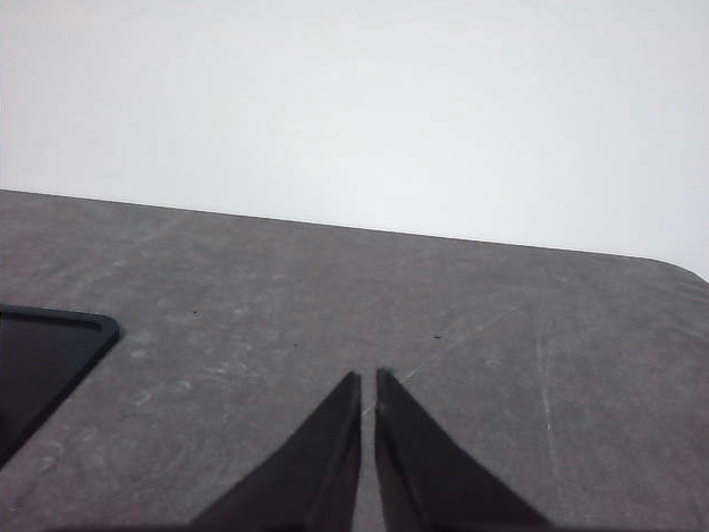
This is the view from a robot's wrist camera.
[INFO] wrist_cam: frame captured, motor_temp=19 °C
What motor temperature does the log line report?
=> The log line reports a motor temperature of 19 °C.
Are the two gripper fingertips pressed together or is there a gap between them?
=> Slightly apart, with a narrow gap
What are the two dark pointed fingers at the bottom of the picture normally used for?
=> Gripping and picking up objects
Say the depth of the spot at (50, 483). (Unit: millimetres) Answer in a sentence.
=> The spot at (50, 483) has a depth from the camera of 290 mm.
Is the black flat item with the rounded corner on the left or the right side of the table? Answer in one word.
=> Left
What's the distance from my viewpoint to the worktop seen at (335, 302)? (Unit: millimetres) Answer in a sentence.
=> From where the picture was taken, the worktop seen at (335, 302) is about 523 mm away.
